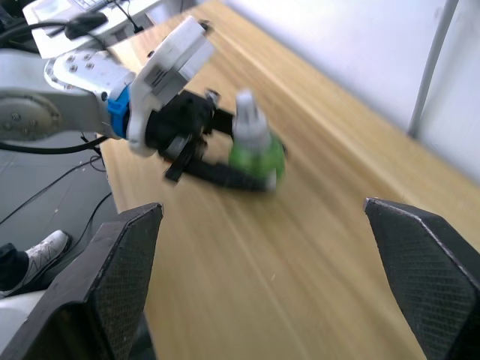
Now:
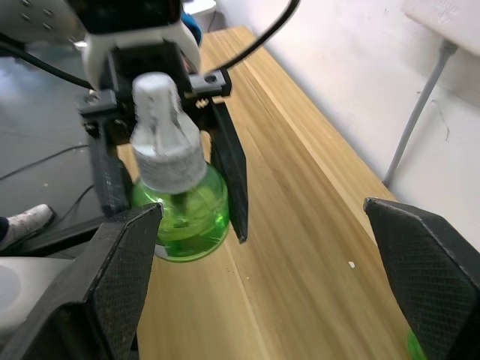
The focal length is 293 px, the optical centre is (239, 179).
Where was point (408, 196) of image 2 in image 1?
[439, 144]
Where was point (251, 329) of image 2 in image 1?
[289, 337]
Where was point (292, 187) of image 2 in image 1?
[303, 161]
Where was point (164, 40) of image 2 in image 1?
moved
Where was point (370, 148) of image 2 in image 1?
[384, 98]
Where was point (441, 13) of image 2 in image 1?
out of view
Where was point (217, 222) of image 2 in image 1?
moved
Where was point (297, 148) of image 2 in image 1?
[300, 116]
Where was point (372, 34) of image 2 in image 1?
out of view
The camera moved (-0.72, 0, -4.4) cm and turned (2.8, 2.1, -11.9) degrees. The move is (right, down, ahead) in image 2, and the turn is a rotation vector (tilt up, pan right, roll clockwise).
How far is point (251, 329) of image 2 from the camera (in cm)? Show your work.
In image 1: (289, 337)
Lens distortion: small
Without the rotation = (289, 337) rotated by (-2.8, -2.1, 11.9) degrees = (243, 361)
Shift in y = 361 - 329 = 32 px
Pixels from centre = 361 - 179 = 182 px
Depth = (focal length × move down - pixels from centre × move ahead) / shift = (293 × 0 - 182 × (-4.4)) / 32 = (0 - (-800.8)) / 32 = 800.8 / 32 = 25.0 cm
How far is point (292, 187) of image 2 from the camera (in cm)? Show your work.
In image 1: (303, 161)
Lens distortion: small
Without the rotation = (303, 161) rotated by (-2.8, -2.1, 11.9) degrees = (293, 188)
Shift in x = 293 - 292 = 1 px, too small to triangulate
Estimated depth ≈ 33.6 cm
